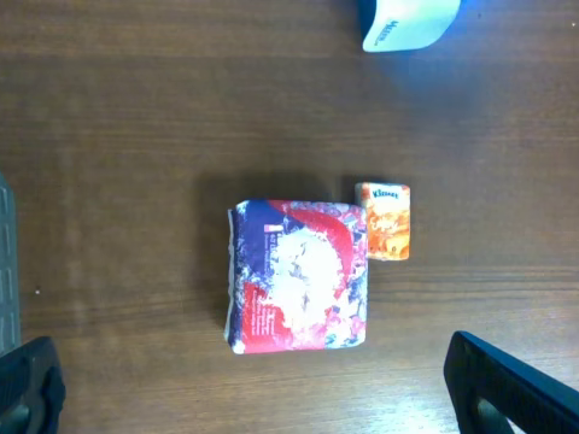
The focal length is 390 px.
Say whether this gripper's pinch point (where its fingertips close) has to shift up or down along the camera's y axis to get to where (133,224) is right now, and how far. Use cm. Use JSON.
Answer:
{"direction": "up", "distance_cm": 2.6}

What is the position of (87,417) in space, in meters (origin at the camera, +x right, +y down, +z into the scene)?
(-0.190, 0.190, 0.351)

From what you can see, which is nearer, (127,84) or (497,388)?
(497,388)

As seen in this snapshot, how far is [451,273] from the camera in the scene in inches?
17.48

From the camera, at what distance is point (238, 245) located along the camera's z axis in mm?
346

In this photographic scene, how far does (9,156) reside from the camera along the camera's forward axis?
1.155ft

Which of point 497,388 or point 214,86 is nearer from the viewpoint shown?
point 497,388

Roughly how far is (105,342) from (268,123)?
0.27 meters

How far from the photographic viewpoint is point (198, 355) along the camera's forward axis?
1.239ft

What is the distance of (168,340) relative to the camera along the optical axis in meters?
0.37

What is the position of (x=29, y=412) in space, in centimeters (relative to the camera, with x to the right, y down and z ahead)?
(-5.7, 4.3, 8.1)

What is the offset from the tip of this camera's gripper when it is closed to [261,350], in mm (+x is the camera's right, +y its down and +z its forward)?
(-16, 83, 247)

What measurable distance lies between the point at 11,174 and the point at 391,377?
43.3 centimetres

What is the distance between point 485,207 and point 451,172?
5.6 cm

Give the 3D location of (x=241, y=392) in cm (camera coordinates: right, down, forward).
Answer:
(-4.8, 17.4, 38.4)

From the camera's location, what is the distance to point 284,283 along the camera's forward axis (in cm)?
34.0

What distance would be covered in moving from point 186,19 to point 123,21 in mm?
64

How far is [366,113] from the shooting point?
1.433ft

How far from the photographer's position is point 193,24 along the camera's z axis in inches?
15.83

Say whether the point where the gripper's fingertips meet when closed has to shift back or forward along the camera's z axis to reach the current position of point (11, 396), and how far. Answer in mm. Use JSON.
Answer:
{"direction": "back", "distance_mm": 20}

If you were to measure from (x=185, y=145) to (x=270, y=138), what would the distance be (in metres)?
0.09

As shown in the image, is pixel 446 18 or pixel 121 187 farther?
pixel 446 18

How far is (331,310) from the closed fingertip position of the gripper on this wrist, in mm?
265

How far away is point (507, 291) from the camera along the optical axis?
0.46 metres

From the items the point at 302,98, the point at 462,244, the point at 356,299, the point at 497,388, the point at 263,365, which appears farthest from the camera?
the point at 462,244

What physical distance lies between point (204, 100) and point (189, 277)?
18.2 cm

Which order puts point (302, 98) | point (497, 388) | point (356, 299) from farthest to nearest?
point (302, 98), point (356, 299), point (497, 388)
